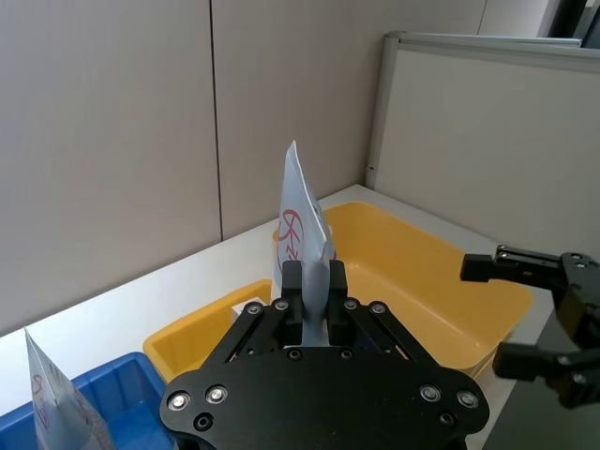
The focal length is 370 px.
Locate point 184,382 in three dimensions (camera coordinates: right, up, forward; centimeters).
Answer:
(-3.4, -4.7, 11.0)

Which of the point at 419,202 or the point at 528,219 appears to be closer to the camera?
the point at 528,219

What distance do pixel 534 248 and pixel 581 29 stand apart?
963 mm

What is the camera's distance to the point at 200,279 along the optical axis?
591mm

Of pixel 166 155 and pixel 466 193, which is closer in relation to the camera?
pixel 166 155

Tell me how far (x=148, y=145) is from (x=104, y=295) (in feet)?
0.736

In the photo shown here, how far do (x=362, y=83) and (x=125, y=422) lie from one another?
2.406ft

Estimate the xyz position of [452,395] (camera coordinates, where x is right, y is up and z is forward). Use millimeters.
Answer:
(44, -49, 105)

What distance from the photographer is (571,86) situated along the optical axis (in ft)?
1.943

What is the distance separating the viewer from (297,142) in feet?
2.393

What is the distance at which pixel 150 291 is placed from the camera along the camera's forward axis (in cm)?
55.0

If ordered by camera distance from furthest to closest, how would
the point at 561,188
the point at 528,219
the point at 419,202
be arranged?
the point at 419,202 → the point at 528,219 → the point at 561,188

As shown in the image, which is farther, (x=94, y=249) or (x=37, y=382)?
(x=94, y=249)

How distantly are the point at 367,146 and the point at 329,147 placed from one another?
0.529ft

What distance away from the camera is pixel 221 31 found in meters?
0.495

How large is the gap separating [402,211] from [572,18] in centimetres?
99.1

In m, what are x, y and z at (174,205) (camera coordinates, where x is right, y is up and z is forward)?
(-0.193, 0.032, 0.573)

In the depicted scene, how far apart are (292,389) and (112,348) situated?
429 mm

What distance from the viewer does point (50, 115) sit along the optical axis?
387mm

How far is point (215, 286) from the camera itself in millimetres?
582

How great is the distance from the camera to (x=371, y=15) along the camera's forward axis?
0.714m

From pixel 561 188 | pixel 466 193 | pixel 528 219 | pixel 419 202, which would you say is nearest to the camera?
pixel 561 188

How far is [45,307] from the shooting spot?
0.482 meters
